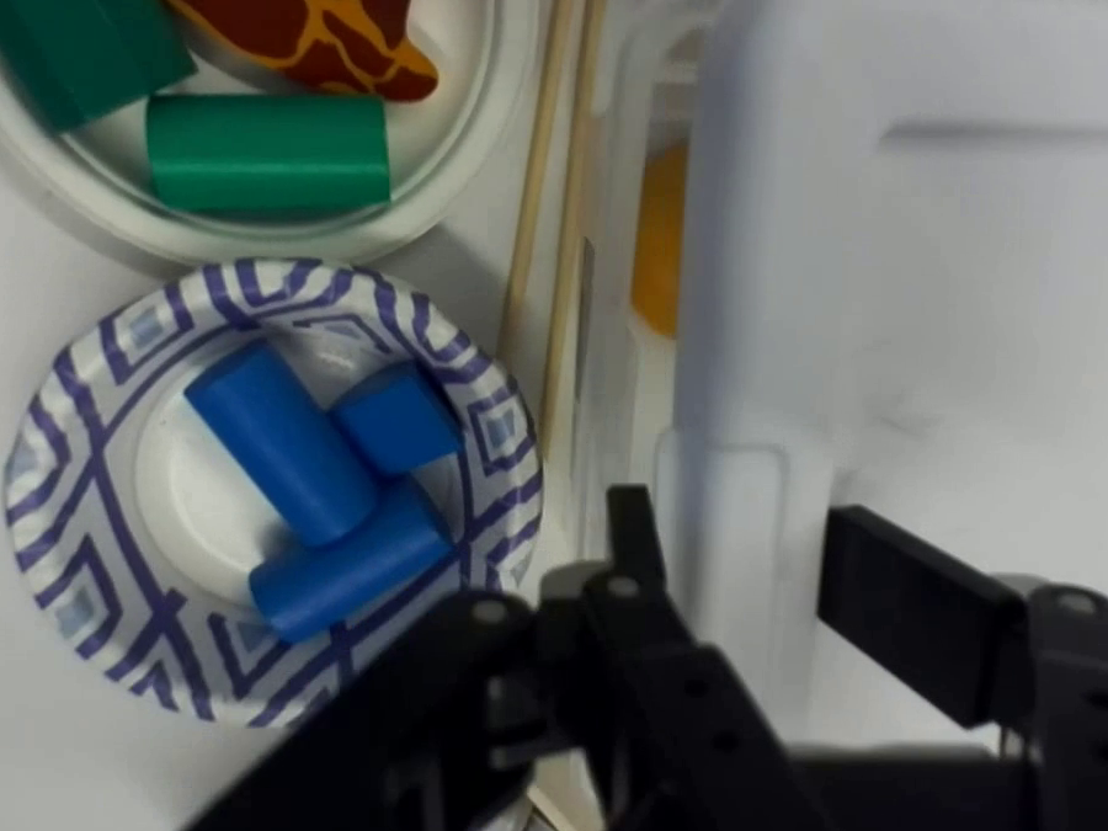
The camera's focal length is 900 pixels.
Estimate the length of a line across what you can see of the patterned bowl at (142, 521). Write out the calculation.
Real size ≈ 14.2 cm
Edges: (46, 615), (477, 347)
Size in the image = √((477 - 46)² + (615 - 347)²) = 508 px
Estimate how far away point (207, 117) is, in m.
0.231
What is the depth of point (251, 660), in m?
0.288
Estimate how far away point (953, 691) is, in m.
0.100
